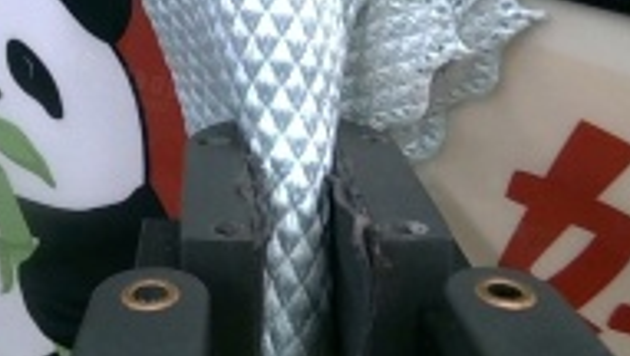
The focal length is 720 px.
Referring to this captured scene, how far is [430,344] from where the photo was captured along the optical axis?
7.6cm

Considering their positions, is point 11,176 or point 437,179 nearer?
point 437,179

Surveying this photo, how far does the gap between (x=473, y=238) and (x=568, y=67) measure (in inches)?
1.09

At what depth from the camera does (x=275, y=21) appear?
8.7 centimetres

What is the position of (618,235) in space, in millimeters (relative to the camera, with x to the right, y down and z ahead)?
(43, 8, 110)

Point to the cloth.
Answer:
(305, 28)

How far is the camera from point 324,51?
3.51 inches

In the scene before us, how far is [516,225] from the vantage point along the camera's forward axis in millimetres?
116

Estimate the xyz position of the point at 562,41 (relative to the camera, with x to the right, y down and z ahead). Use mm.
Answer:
(33, -19, 102)

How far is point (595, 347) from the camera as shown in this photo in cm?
6.5

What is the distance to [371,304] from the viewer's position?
0.077m

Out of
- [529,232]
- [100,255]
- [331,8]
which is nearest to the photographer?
[331,8]

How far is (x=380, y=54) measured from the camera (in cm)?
9.4

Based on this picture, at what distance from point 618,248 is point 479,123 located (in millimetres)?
29

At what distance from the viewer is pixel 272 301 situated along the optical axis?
89 millimetres

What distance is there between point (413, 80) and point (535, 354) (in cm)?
4.0

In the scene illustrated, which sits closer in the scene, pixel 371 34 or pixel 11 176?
pixel 371 34

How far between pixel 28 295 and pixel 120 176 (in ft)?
0.180
